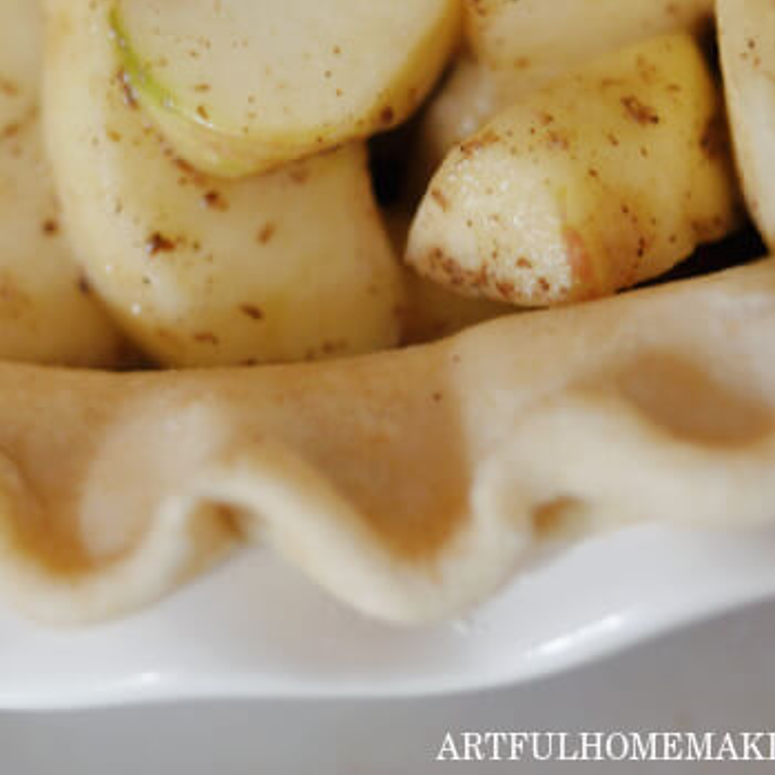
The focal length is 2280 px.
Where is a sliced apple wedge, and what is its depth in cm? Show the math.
Pixel: (583, 182)
Opposite edges: (421, 271), (718, 109)
Size in pixels = √((718 − 421)² + (271 − 109)²) = 338 px
Physical size ≈ 3.2 cm
Distance = focal length × physical size / size in pixels = 2280 × 3.2 / 338 = 21.6 cm
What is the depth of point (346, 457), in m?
0.204
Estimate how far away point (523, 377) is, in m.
0.204
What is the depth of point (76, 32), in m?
0.232
